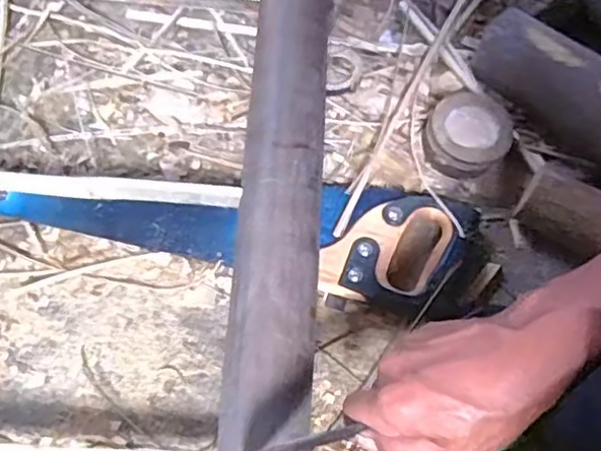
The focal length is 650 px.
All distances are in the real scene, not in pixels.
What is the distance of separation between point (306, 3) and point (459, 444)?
0.424 metres

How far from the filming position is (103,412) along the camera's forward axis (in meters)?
0.524

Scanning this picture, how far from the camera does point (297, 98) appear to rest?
0.568 meters

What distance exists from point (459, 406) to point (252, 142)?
296 mm

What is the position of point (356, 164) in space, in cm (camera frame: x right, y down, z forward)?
(5.5, -6.0, 63.7)

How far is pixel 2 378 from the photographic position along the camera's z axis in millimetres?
530

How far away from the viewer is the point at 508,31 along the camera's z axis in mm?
637

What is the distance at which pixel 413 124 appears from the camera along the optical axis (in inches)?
25.88

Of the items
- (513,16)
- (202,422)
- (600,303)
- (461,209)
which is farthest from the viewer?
(513,16)

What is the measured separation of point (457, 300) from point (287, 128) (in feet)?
0.692

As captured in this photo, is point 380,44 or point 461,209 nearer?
point 461,209

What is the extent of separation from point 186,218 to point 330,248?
133 mm

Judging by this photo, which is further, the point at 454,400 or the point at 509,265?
the point at 509,265

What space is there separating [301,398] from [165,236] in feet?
0.662

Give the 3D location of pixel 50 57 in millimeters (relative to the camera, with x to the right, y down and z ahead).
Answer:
(-257, -172, 668)

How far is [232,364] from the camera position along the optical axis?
48.2cm

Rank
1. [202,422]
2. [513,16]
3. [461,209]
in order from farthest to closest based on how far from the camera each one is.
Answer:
[513,16] > [461,209] > [202,422]

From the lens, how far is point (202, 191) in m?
0.557

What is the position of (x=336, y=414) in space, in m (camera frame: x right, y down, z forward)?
(0.031, 0.160, 0.539)

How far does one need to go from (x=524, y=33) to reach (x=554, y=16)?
56mm

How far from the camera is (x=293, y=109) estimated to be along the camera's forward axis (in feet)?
1.842

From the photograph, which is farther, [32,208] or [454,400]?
[32,208]

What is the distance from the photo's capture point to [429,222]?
61.1 cm
